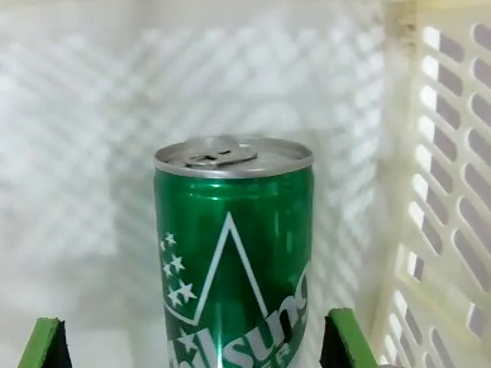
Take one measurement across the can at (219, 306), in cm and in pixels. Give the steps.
True size ≈ 4.6 cm
Opposite edges: (165, 306), (306, 306)
Size in the image = 306 − 165 = 141 px
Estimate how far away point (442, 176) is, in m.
0.159
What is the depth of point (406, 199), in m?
0.183
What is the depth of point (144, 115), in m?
0.168
